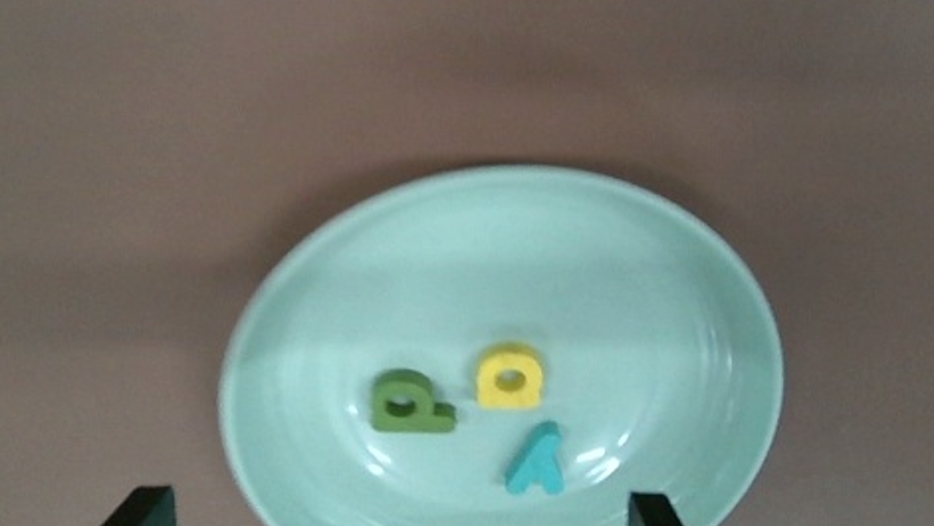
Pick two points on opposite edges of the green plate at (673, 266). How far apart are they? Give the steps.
Physical size: about 19.6 cm
Opposite edges: (221, 391), (782, 391)
Size in pixels = 782 - 221 = 561 px
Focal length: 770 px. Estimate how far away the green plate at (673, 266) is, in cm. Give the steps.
Distance from the camera = focal length * physical size / size in pixels = 770 * 19.6 / 561 = 26.9 cm
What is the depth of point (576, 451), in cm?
30.8
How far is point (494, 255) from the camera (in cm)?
26.7
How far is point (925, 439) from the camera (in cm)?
32.0
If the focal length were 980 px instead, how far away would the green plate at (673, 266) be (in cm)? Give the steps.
Distance from the camera = focal length * physical size / size in pixels = 980 * 19.6 / 561 = 34.2 cm
